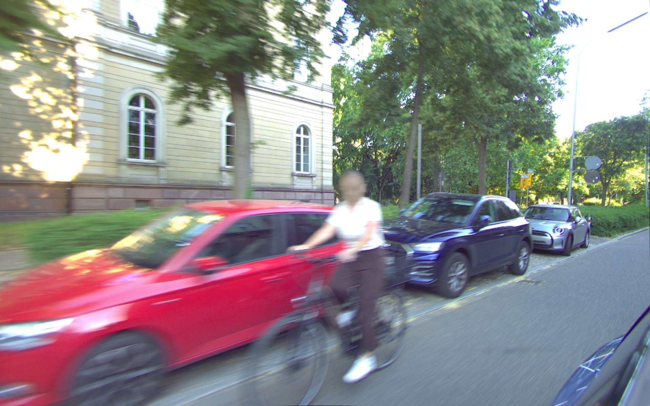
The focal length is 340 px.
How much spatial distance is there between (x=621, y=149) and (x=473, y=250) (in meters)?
30.3

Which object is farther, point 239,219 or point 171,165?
point 171,165

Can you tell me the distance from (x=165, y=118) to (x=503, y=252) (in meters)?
16.8

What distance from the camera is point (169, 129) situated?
57.9ft

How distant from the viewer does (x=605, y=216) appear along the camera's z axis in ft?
50.4

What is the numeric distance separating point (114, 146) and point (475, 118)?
1696 cm

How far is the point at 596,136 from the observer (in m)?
28.9

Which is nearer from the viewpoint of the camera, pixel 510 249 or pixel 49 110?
pixel 510 249

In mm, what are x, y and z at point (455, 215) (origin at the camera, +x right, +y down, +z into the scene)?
(2993, 336, 7450)

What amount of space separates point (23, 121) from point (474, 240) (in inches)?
704

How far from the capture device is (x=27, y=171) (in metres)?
14.3

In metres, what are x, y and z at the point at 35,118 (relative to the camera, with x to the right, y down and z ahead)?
(-12.34, -3.34, 14.53)

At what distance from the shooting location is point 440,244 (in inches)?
205

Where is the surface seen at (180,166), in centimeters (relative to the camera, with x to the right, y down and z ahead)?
(-749, -169, 1803)

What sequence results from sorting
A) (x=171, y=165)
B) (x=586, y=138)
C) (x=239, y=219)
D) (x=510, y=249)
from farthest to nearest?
(x=586, y=138) → (x=171, y=165) → (x=510, y=249) → (x=239, y=219)

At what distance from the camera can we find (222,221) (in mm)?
3074

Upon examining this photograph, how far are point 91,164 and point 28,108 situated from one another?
10.5 feet

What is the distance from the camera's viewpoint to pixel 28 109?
565 inches

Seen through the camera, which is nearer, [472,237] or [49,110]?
[472,237]

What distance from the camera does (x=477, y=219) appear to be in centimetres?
603

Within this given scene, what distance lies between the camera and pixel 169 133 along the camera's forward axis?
57.9ft

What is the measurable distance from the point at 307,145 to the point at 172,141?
384 inches

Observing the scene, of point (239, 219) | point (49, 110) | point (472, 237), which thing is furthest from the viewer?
point (49, 110)
